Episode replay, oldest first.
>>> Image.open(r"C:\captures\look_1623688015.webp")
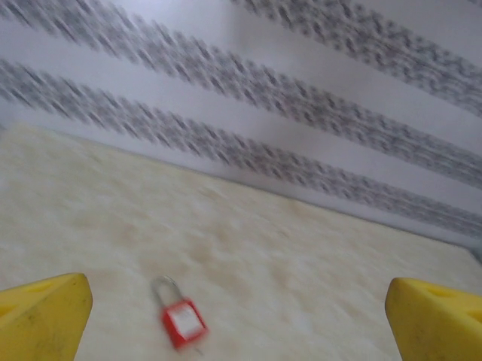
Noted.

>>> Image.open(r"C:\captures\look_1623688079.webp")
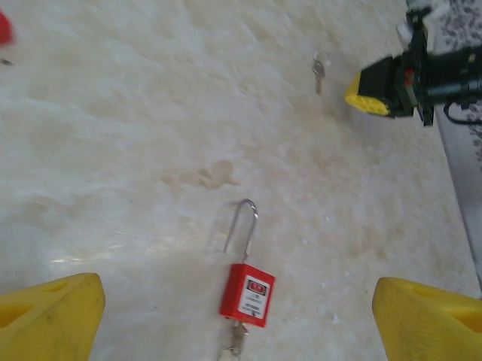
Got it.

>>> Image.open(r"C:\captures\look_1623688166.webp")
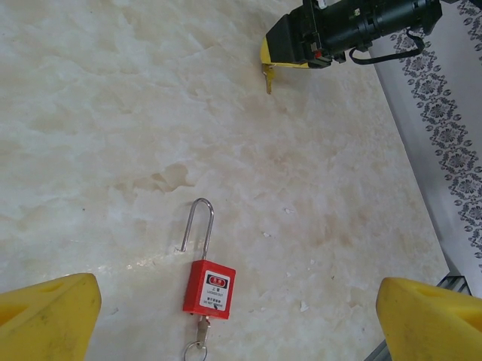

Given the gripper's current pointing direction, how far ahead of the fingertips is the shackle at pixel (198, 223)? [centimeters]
18.1
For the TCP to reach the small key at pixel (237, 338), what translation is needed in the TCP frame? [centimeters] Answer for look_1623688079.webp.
0.1 to the left; 16.1 down; 10.1 forward
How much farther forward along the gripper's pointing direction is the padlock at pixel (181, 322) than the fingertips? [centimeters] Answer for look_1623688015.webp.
16.4
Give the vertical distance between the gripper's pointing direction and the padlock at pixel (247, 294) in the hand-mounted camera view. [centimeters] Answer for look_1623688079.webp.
12.4 down
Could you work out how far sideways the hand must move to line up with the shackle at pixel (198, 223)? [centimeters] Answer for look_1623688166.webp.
4.0 to the left
